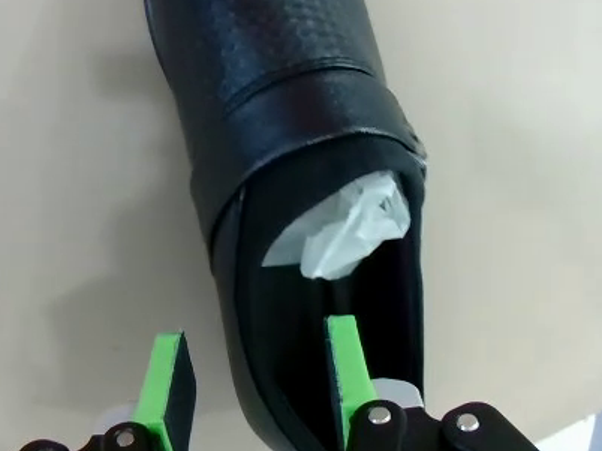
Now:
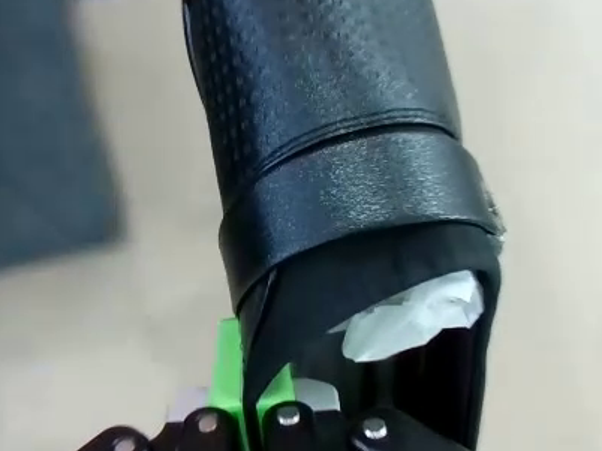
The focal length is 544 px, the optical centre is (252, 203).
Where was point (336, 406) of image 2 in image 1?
on the gripper
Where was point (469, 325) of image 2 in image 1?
on the gripper
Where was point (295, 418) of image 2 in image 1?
on the gripper
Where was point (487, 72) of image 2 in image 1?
out of view
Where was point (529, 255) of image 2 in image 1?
out of view
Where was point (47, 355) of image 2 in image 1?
out of view
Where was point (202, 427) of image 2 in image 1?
on the gripper
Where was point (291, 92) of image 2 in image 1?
moved
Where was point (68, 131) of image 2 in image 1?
out of view
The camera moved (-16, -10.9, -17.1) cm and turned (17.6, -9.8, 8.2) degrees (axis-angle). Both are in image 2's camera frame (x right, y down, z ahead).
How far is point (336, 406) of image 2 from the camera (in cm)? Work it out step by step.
Same point in image 1: it moves with the camera, so can't triangulate
Depth by eye ≈ 11.6 cm
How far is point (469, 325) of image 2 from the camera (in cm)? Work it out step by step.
Same point in image 1: it moves with the camera, so can't triangulate
Depth by eye ≈ 12.5 cm
